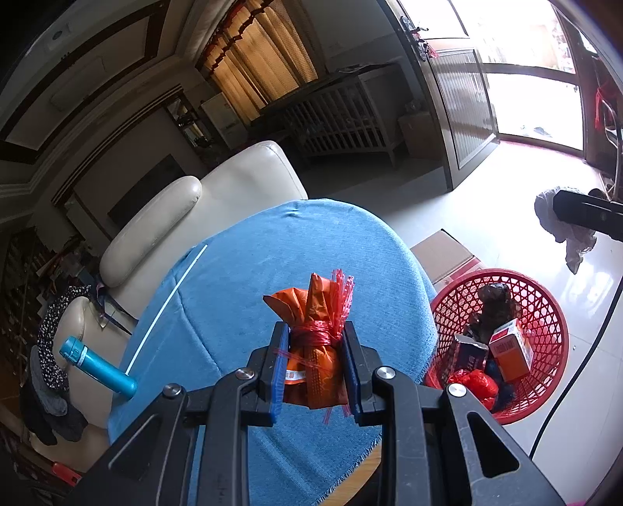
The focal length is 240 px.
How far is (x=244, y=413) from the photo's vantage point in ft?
0.219

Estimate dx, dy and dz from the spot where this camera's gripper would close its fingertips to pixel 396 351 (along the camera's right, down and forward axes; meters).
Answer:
(0.102, 0.065, 0.129)

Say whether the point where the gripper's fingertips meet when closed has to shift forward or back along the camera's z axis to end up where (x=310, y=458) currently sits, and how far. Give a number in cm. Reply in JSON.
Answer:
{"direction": "forward", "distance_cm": 7.6}

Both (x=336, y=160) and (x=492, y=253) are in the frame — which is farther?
(x=336, y=160)

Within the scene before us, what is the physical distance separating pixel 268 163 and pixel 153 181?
4100 mm

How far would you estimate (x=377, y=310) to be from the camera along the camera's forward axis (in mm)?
312

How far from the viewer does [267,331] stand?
0.380 meters

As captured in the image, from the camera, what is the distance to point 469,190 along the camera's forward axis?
1.226 meters

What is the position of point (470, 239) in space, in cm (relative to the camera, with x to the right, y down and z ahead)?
(80.4, -13.9, 100.2)

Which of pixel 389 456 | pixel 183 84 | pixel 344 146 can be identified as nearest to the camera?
pixel 389 456

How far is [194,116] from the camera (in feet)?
11.957

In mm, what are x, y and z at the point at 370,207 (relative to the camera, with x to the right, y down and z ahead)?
(416, -414, 1590)

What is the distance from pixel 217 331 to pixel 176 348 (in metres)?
0.136

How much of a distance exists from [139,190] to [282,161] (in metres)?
4.136

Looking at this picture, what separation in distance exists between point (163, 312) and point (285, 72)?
3153 millimetres

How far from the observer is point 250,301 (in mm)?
456

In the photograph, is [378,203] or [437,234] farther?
[378,203]

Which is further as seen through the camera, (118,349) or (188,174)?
(188,174)

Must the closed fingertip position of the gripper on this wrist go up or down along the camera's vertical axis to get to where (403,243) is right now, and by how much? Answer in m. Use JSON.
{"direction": "up", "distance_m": 0.074}

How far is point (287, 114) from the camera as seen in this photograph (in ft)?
7.080

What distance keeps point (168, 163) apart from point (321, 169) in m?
3.207

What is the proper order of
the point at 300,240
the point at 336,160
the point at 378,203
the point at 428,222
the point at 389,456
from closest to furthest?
the point at 389,456 < the point at 300,240 < the point at 428,222 < the point at 378,203 < the point at 336,160

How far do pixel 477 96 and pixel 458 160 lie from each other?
62.0 centimetres

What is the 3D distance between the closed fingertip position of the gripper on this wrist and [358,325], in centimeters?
19.7

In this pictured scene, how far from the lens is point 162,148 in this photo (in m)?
3.530

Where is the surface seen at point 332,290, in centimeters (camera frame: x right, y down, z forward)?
(1.1, 1.2, 12.0)

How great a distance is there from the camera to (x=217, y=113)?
361.1 centimetres
